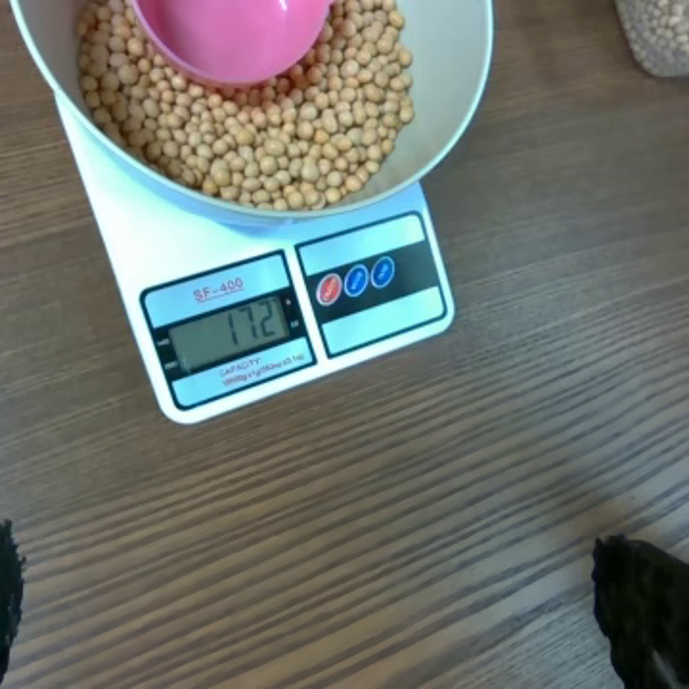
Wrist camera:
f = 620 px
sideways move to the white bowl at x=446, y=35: 4.9cm right
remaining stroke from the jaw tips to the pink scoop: 22.7cm
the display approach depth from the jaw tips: 18.5cm
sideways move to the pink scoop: 3.9cm left
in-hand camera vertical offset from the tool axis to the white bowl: 7.5cm up
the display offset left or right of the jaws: 3.7cm left
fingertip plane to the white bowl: 20.6cm
